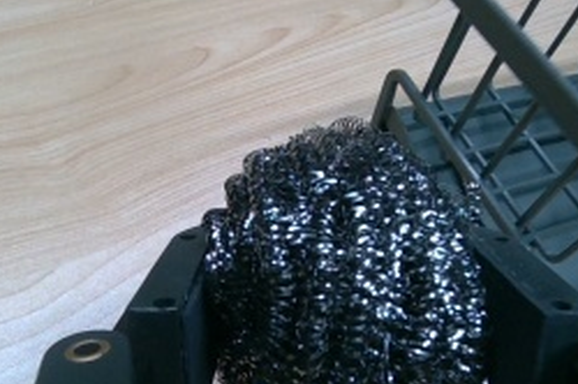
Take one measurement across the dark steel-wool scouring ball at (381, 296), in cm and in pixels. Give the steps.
Actual span ≈ 4.3 cm
Edges: (215, 308), (481, 290)
Span in pixels = √((481 - 215)² + (308 - 290)²) = 267 px
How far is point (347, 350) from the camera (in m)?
0.072
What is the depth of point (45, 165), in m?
0.212
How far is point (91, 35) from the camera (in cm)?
25.7
